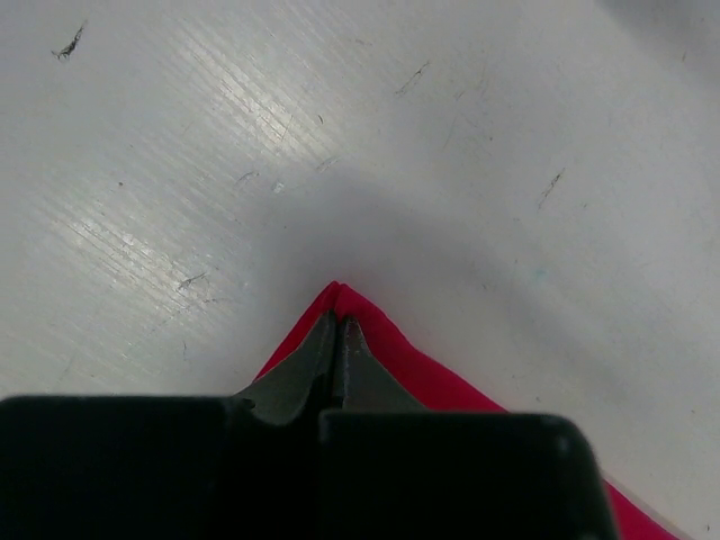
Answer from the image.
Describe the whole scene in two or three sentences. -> The view looks down on a pale, shiny surface marked with dark scuffs and scratches. At the bottom, the dark jaws of a gripper are closed on a bright pinkish-red material that looks like cloth. Part of the material extends out of view at the bottom right, and soft shadows fall across the surface.
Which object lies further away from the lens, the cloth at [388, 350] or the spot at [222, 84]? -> the cloth at [388, 350]
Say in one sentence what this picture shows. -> A dark gripper is pinching a piece of pinkish-red, fabric-like material over a scuffed white surface.
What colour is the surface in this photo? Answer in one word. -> White
